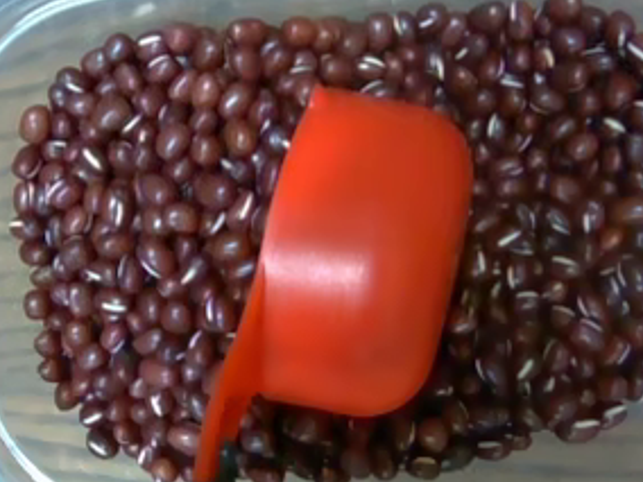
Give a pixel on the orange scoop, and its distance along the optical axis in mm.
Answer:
(361, 254), 123 mm

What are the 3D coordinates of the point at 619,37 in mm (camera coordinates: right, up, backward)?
(56, 39, -153)

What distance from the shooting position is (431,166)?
0.132 meters

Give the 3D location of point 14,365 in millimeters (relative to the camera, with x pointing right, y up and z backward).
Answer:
(-88, -36, -200)

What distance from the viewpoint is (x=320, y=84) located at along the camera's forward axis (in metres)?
0.148

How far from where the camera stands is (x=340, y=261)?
123mm

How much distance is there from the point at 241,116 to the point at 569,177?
69mm

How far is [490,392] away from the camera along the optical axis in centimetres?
15.3

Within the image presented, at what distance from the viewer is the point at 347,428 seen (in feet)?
0.481

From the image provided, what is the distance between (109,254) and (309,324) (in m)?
0.046

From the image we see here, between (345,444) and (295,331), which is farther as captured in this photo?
(345,444)

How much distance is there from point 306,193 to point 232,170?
0.025 meters

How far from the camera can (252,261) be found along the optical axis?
140 mm

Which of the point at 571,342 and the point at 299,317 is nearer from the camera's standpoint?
the point at 299,317

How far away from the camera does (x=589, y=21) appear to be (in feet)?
0.510

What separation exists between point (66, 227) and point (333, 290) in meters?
0.059

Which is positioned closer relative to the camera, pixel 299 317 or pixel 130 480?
pixel 299 317

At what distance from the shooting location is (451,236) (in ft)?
0.434
